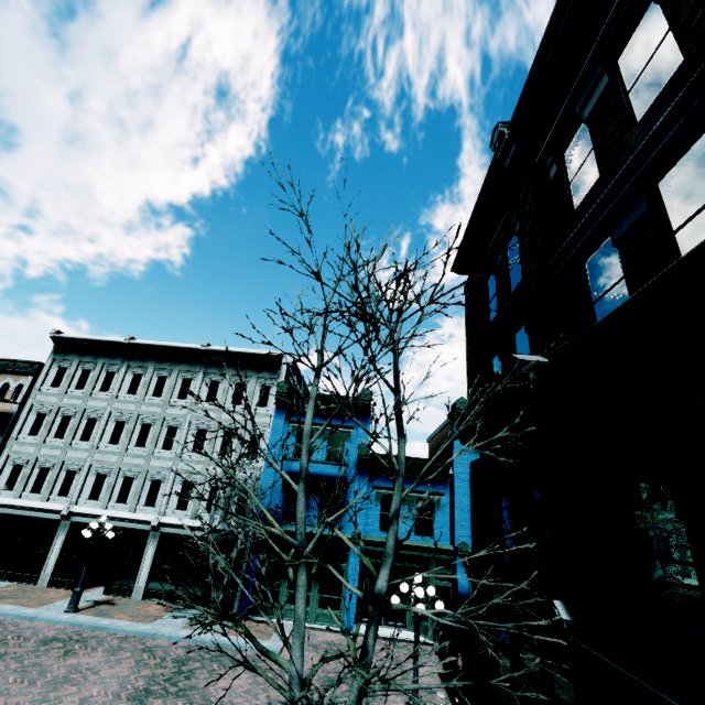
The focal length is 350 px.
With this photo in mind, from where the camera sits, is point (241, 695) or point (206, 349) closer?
point (241, 695)

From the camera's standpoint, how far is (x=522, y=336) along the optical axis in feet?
29.9

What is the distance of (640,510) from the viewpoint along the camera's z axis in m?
4.92

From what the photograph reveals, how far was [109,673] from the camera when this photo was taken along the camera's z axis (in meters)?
10.8

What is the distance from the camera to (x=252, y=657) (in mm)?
12961

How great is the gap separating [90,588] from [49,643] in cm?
711

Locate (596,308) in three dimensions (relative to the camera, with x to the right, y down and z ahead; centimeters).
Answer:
(436, -78, 630)

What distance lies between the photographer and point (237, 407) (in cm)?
2114

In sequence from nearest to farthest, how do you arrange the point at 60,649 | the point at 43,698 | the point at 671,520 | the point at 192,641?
the point at 671,520, the point at 43,698, the point at 60,649, the point at 192,641

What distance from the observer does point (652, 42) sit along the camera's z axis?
5.45 m

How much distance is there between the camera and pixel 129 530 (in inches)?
733

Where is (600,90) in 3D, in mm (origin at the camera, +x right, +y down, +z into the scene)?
(4512, -4752, 6402)

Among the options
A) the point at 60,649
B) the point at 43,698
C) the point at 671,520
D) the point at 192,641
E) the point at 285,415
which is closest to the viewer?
the point at 671,520

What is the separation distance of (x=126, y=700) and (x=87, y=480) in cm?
1354

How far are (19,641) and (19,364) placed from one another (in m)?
18.4

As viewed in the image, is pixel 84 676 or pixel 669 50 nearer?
pixel 669 50

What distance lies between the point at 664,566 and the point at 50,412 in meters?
28.0

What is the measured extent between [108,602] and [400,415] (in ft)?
63.2

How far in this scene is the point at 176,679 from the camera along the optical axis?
35.8ft

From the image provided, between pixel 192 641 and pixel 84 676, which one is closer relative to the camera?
pixel 84 676

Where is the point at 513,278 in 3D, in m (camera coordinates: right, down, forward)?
(4.61, -2.12, 10.07)

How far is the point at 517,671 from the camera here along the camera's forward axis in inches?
300

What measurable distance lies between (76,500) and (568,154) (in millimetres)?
26015
